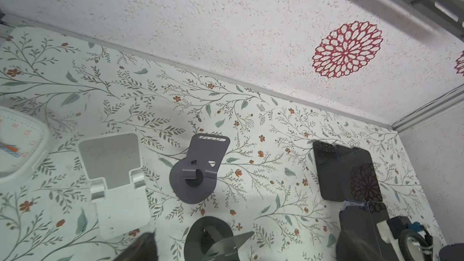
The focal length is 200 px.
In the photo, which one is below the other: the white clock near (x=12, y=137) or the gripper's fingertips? the gripper's fingertips
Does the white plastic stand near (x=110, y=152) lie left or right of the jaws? left
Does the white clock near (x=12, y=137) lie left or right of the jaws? left
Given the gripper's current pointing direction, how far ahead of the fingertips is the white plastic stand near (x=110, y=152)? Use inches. 5.8
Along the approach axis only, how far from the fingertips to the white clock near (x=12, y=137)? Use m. 0.174
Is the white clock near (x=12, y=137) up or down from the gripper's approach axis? down
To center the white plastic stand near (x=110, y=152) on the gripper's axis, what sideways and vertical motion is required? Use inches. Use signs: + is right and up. -6.8, -2.0
